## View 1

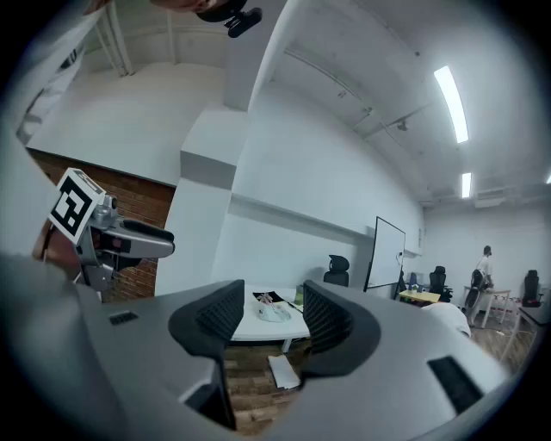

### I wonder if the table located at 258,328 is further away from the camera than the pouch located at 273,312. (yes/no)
no

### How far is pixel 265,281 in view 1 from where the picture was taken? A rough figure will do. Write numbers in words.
four feet

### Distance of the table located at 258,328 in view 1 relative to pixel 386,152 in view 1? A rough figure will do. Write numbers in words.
ten feet

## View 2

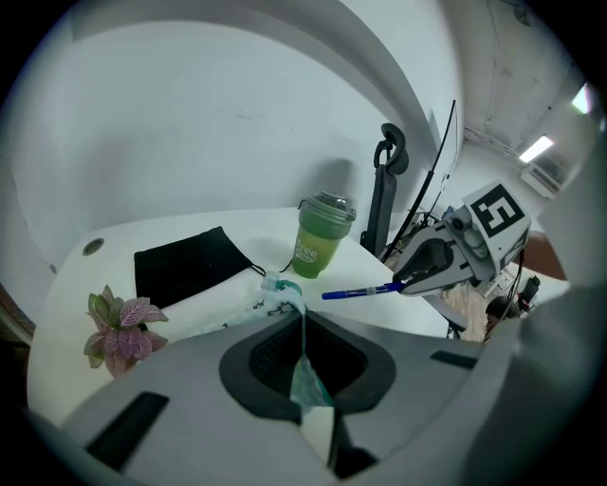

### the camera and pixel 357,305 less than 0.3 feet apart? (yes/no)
no

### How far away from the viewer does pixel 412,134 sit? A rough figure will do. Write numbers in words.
three feet

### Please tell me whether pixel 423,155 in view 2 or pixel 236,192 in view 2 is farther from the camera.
pixel 423,155 in view 2

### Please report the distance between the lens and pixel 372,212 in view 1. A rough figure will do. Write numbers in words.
five feet

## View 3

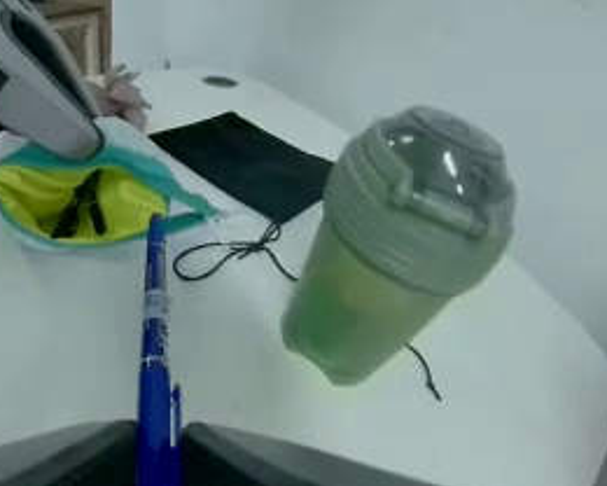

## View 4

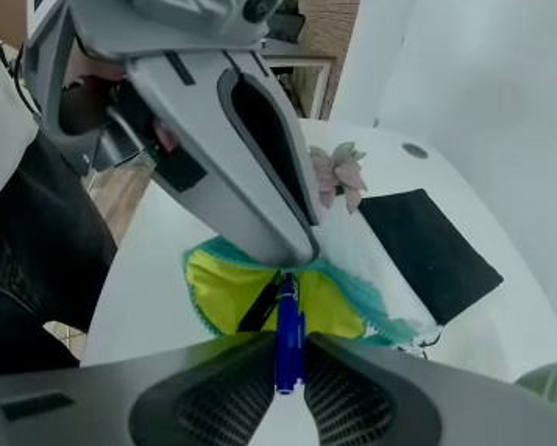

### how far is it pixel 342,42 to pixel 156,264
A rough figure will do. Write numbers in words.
five feet

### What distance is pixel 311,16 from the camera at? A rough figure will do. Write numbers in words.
six feet

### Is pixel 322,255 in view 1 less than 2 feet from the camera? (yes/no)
no

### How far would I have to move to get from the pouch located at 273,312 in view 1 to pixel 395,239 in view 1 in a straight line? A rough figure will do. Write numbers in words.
seven feet

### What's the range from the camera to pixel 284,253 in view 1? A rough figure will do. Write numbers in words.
four feet

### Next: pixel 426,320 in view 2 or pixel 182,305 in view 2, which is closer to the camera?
pixel 182,305 in view 2

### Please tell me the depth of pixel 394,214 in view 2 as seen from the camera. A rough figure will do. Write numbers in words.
five feet

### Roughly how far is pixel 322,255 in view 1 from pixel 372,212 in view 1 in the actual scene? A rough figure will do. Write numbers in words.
three feet

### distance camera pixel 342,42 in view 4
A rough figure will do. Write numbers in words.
four feet

